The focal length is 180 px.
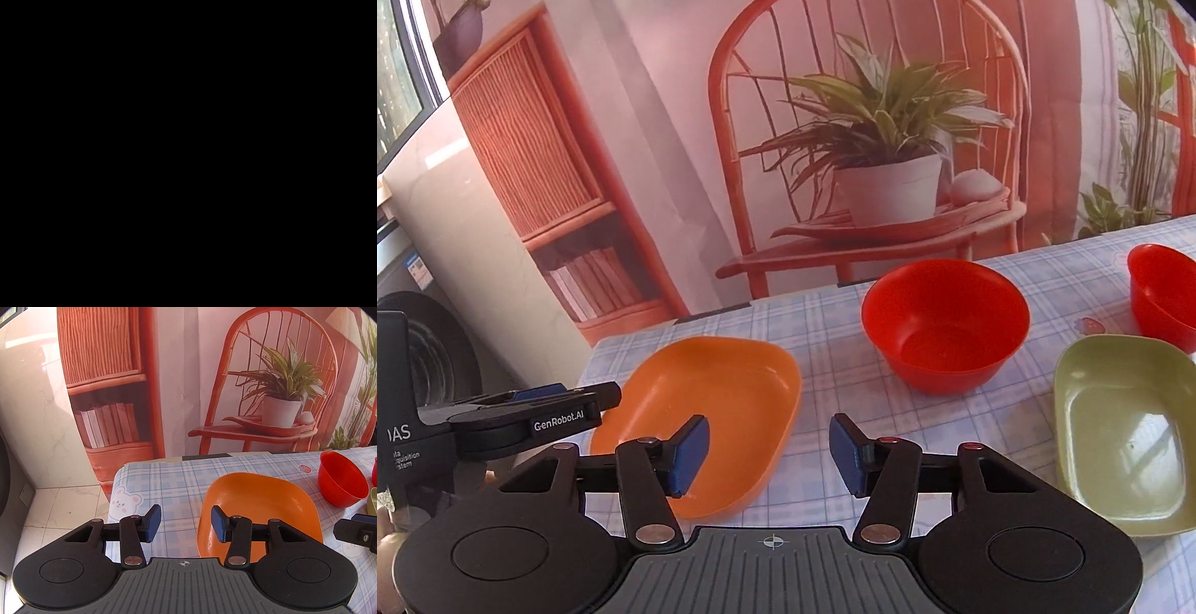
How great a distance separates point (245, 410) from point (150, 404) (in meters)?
0.226

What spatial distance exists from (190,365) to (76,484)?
0.907m

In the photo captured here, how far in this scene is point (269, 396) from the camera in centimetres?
37.3

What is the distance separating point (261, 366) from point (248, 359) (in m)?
0.036

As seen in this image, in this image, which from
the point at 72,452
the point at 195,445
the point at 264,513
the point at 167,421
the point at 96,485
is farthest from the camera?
the point at 96,485

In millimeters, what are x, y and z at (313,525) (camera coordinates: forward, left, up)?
(160, -153, -70)

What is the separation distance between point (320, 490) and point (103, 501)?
0.895 meters

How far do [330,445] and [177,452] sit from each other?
630mm

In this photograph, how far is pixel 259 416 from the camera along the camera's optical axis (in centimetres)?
41.3

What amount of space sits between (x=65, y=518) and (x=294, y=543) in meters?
0.973

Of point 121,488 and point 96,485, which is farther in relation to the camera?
point 96,485

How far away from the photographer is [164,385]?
0.328 metres

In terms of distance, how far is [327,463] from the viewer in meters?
0.234

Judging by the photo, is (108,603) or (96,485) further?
(96,485)

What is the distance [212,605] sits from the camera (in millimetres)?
38

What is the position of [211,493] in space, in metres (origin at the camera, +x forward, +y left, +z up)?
(0.192, -0.031, -0.030)

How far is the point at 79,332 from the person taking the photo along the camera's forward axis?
0.215 m

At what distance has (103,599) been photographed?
0.122 feet

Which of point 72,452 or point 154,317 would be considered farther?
point 72,452

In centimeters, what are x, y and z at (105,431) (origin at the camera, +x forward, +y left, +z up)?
(37.3, 18.2, 8.1)

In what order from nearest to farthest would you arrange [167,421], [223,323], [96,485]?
1. [223,323]
2. [167,421]
3. [96,485]

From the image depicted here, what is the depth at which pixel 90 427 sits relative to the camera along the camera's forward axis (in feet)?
1.172

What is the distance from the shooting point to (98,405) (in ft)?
1.074
